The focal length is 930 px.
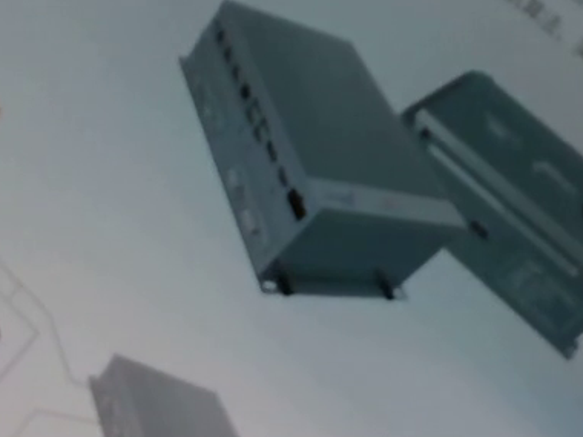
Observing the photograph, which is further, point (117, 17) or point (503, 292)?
point (117, 17)

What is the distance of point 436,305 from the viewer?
136 mm

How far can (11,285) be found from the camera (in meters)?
0.154

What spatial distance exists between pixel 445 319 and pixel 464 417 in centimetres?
1.4

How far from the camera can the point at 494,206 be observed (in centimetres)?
13.5

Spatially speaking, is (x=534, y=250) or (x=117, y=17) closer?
(x=534, y=250)

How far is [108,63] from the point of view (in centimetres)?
15.4

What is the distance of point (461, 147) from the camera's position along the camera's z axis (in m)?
0.138

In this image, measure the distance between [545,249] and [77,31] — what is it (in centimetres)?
8.4

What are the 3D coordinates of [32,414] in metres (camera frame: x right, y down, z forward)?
(-0.041, 0.031, 0.151)

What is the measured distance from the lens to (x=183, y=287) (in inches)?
5.74

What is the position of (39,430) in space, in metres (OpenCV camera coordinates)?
(-0.040, 0.033, 0.150)

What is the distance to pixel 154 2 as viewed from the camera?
0.503 feet

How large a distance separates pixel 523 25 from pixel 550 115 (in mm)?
14

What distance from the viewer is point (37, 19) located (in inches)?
6.25

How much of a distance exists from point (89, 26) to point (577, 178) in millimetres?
82

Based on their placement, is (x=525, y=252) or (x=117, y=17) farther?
(x=117, y=17)
